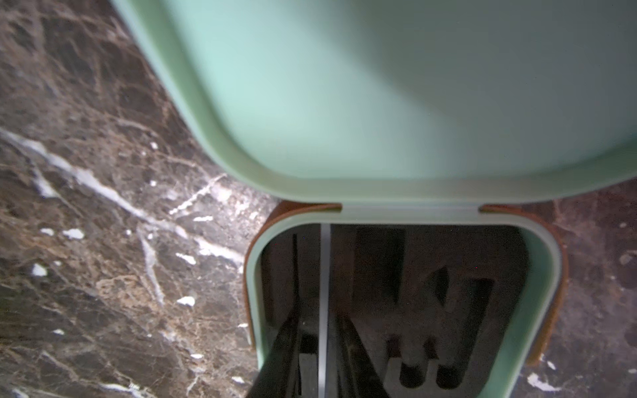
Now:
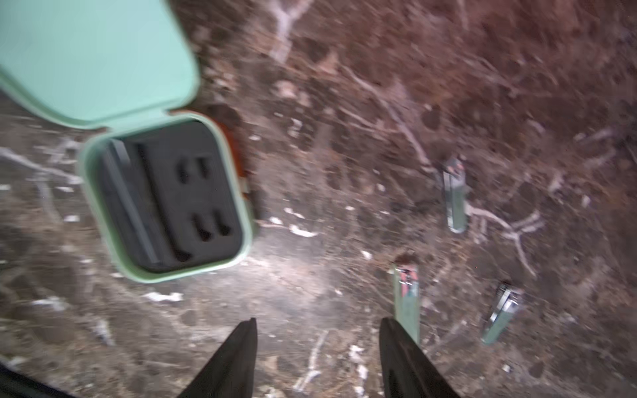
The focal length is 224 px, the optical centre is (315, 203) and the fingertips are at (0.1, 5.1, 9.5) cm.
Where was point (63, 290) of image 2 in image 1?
[149, 380]
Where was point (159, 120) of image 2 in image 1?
[447, 214]
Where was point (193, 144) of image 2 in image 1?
[478, 258]
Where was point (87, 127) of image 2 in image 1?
[295, 197]
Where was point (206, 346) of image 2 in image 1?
out of view
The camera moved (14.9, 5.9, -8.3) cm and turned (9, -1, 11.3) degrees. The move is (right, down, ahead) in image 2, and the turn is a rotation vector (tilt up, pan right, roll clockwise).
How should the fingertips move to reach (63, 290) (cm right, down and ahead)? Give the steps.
Match in image 1: (149, 380)
Lens distortion: small
Without the rotation = (149, 380) rotated by (-9, 1, -11.3) degrees = (175, 479)
Disparity in y = 479 − 290 = 189 px
Pixels from centre = 479 − 203 = 276 px
Depth = (focal length × move down − pixels from centre × move ahead) ÷ disparity = (224 × 5.9 − 276 × (-8.3)) ÷ 189 = (1321.6 − (-2290.8)) ÷ 189 = 3612.4 ÷ 189 = 19.1 cm
Right of the camera ≈ -21.6 cm
Down from the camera ≈ 7.0 cm
Offset = (right, down, depth) − fingertips = (-21.6, 7.0, 19.1) − (0.1, 5.1, 9.5) = (-21.7, 1.9, 9.6) cm
Would closing now pinch that exact spot? no
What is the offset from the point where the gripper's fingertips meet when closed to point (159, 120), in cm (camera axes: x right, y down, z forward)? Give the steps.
Match in image 1: (447, 214)
Lens distortion: small
Without the rotation = (447, 214) rotated by (-9, 1, -11.3) degrees = (457, 223)
Disparity in x = 457 − 159 = 298 px
Pixels from centre = 457 − 315 = 142 px
Depth = (focal length × move right − pixels from centre × move ahead) ÷ disparity = (224 × 14.9 − 142 × (-8.3)) ÷ 298 = (3337.6 − (-1178.6)) ÷ 298 = 4516.2 ÷ 298 = 15.2 cm
Right of the camera ≈ -10.7 cm
Down from the camera ≈ -5.3 cm
Offset = (right, down, depth) − fingertips = (-10.7, -5.3, 15.2) − (0.1, 5.1, 9.5) = (-10.8, -10.4, 5.7) cm
Would closing now pinch that exact spot? no
